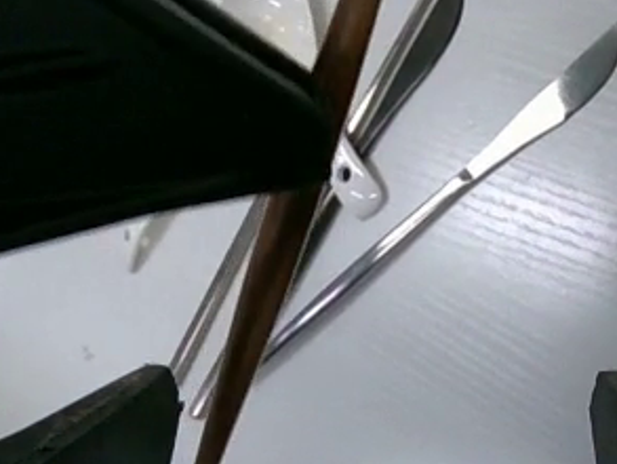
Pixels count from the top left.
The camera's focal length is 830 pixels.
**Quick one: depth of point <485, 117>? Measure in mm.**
321 millimetres, roughly.

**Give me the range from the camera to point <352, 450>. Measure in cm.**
It's 33.3 centimetres away.

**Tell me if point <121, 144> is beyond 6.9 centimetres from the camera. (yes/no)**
Yes.

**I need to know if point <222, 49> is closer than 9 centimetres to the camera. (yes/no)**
No.

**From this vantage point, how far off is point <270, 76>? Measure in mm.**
Depth: 127 millimetres.

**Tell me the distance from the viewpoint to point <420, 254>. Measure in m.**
0.328 metres, roughly.

